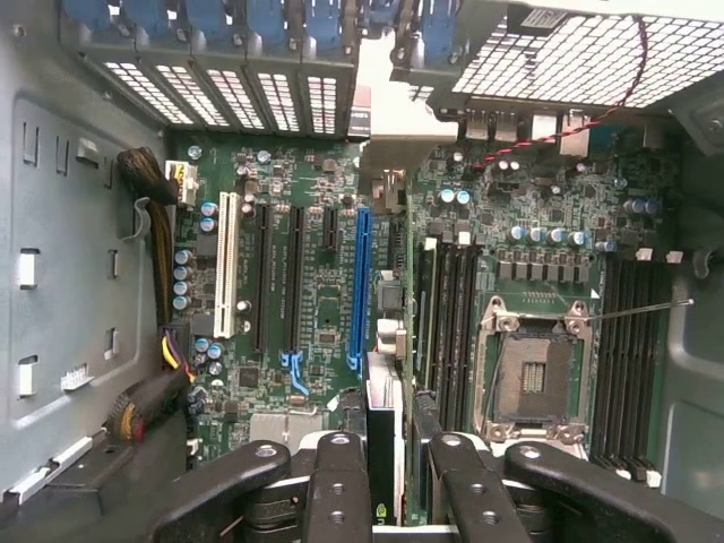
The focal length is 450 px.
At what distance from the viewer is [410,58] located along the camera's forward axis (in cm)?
16.8

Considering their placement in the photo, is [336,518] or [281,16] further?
[281,16]

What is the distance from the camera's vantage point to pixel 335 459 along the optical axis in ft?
0.32

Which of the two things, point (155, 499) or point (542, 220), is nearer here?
point (155, 499)

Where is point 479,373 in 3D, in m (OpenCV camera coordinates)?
(0.076, 0.062, 0.285)

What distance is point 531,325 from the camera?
28.5 cm

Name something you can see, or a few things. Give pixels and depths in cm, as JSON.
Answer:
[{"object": "gpu", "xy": [384, 436], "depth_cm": 12.8}]

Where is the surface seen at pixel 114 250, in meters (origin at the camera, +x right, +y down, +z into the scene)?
(-0.120, -0.013, 0.215)

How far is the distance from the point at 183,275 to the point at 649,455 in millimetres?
324

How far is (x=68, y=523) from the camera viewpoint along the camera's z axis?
15.5 cm

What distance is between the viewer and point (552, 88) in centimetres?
22.8

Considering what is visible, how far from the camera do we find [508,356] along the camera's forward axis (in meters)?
0.28

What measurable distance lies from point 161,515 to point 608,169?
308 mm

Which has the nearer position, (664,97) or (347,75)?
(347,75)

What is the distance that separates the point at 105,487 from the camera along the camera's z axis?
16.9 cm

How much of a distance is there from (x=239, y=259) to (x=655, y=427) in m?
0.29

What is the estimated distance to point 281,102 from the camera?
212 mm

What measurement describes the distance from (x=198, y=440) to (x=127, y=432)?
0.08m
